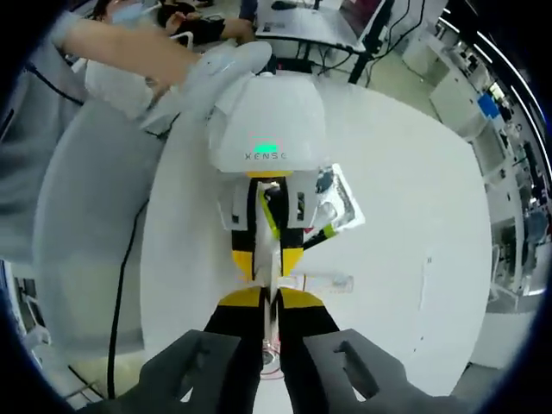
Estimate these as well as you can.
Q1. From where this photo was taken, how far away is the table at x=405, y=215 (cm)? Tell me briefly.
A1. Relative to the camera, the table at x=405, y=215 sits at a depth of 31.5cm.

Q2. I need to know if the point at x=125, y=236 is closer than 12cm to the camera.
A2. no

Q3. Guess how far the point at x=274, y=218 is from the lens. Use cm. Tell me briefly.
A3. The distance between the lens and the point at x=274, y=218 is 29.5cm.

Q4. depth of the point at x=171, y=239
Use cm. Tell me briefly.
A4. In camera coordinates, the point at x=171, y=239 has a depth of 27.8cm.

Q5. Please give distance of the point at x=133, y=179 from the table at x=405, y=215. Use cm. Tell me briefly.
A5. From the point at x=133, y=179 to the table at x=405, y=215 it is 55.8cm.

